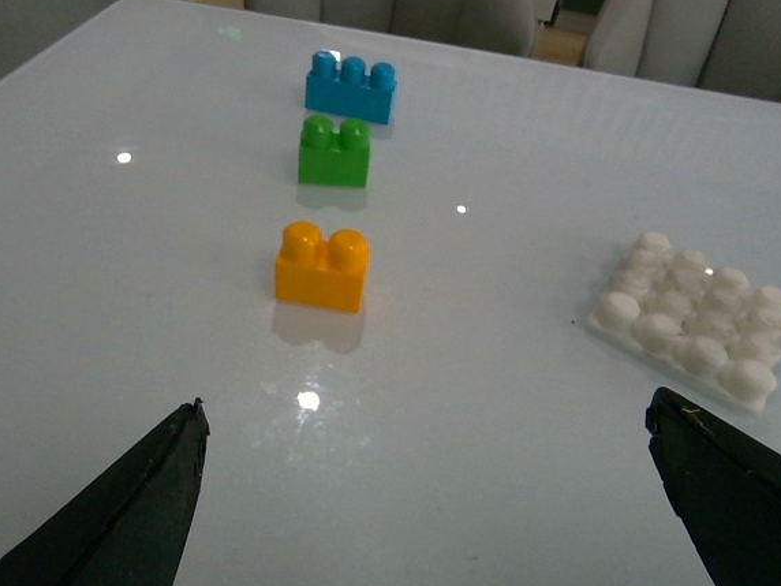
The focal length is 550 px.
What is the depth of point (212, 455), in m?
0.31
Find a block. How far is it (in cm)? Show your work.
Position in the image: (318, 272)
Edges: (277, 258), (366, 273)
Size in the image = √((366 − 277)² + (273 − 258)²) = 90 px
True size ≈ 6.2 cm
Distance = focal length × true size / size in the image = 550 × 6.2 / 90 = 37.9 cm
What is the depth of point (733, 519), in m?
0.08
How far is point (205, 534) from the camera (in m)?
0.28
